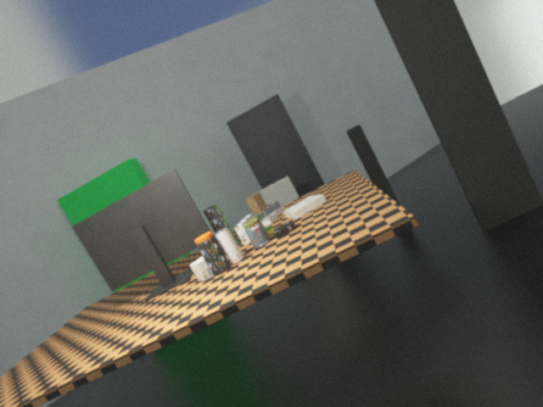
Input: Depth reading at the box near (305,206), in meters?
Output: About 1.65 m
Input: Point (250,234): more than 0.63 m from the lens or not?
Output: Yes
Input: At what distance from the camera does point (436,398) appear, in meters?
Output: About 1.39 m
